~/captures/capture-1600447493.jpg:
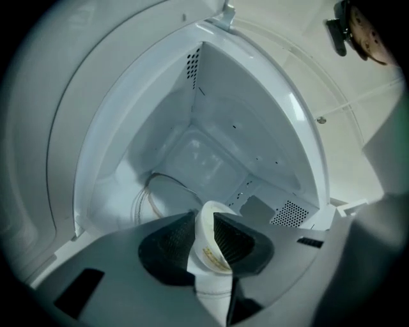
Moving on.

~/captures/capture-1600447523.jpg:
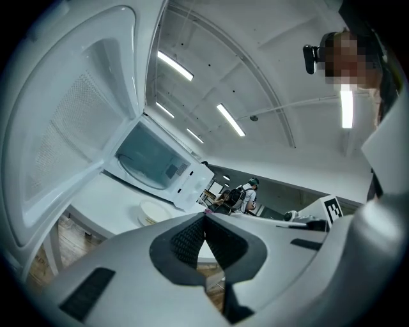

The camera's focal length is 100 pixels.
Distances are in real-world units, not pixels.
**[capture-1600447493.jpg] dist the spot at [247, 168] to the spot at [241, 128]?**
Around 8.0 in.

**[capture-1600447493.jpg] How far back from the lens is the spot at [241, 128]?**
Around 5.7 in.

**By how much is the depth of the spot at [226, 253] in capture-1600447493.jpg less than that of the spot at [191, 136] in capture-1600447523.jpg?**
235.8 in.

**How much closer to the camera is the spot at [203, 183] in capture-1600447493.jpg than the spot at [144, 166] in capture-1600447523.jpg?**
8.2 in.

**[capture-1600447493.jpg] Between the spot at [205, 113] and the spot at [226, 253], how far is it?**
Around 8.2 in.

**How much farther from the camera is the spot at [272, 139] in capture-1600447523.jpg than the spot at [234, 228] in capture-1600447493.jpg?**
114.4 in.

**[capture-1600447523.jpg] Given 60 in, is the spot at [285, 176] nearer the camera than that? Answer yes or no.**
No.

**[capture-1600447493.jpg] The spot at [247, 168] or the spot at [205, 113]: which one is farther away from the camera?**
The spot at [247, 168].

